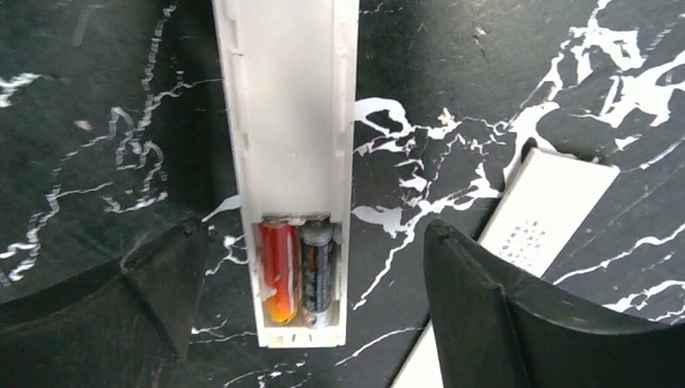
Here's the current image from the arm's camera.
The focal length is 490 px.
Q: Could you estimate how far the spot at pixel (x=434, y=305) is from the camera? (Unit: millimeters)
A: 136 mm
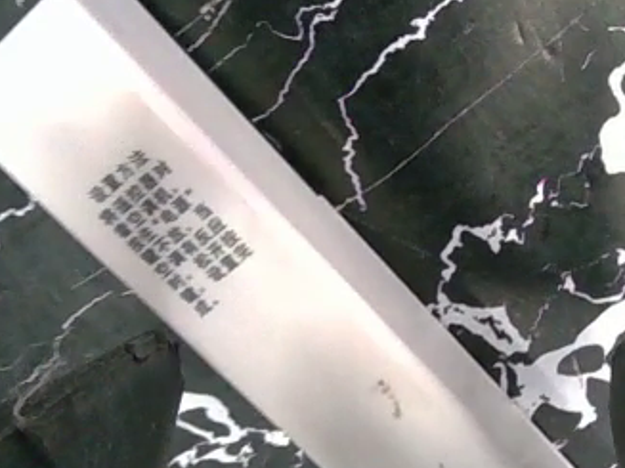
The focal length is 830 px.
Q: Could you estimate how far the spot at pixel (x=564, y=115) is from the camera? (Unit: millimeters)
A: 143 mm
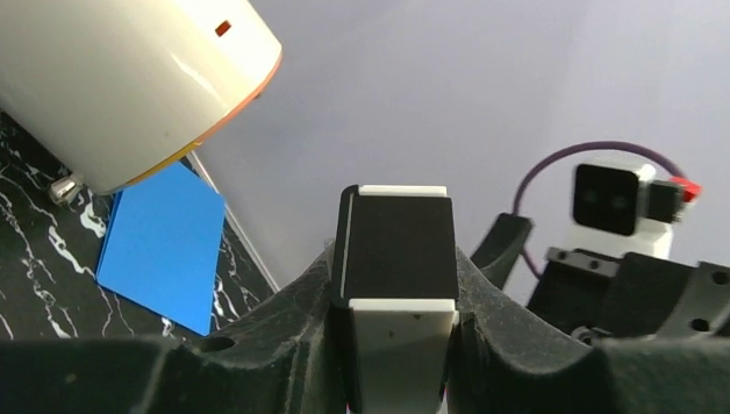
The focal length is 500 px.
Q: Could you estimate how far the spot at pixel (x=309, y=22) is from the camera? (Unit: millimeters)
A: 755 mm
